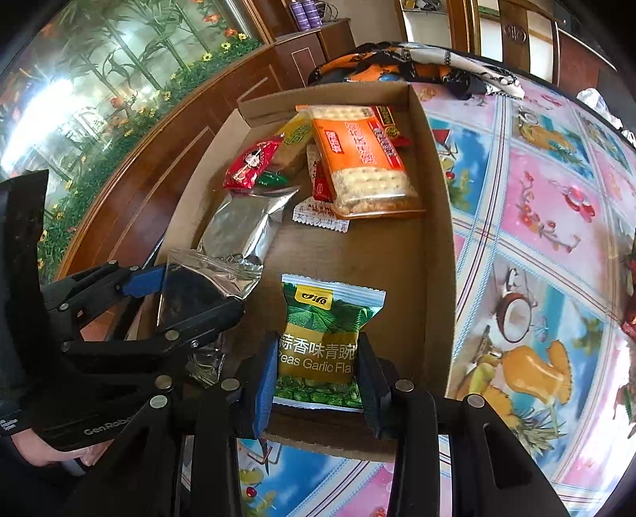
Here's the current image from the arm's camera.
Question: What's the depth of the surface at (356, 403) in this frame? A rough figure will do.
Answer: 4 inches

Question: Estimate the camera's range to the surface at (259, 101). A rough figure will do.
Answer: 9 inches

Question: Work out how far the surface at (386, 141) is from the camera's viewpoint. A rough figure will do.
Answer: 6 inches

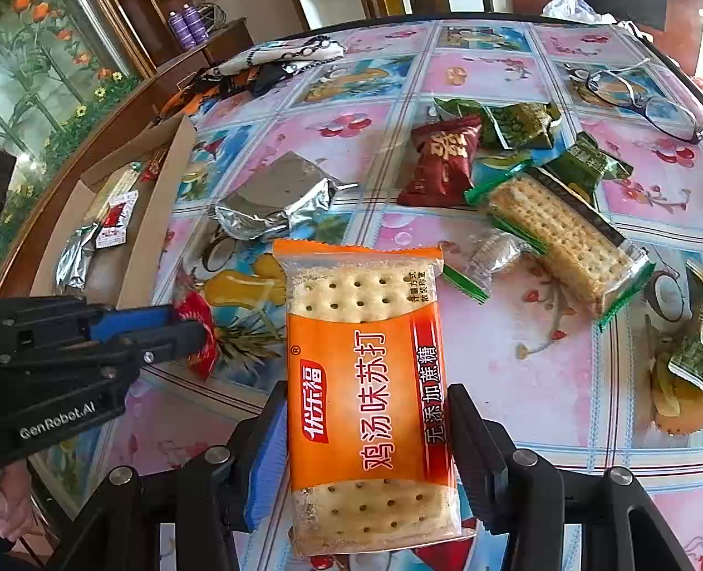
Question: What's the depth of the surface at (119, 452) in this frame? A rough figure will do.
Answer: 7 inches

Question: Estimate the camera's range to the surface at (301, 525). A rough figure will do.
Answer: 3 inches

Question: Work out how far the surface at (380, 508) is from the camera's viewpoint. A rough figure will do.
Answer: 4 inches

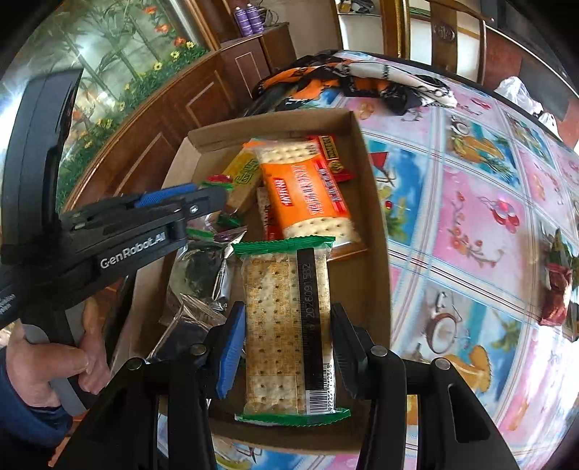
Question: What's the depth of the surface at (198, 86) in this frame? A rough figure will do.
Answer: 32 inches

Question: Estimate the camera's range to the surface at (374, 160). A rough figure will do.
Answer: 9 inches

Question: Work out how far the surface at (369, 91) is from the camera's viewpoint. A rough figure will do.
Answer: 11 inches

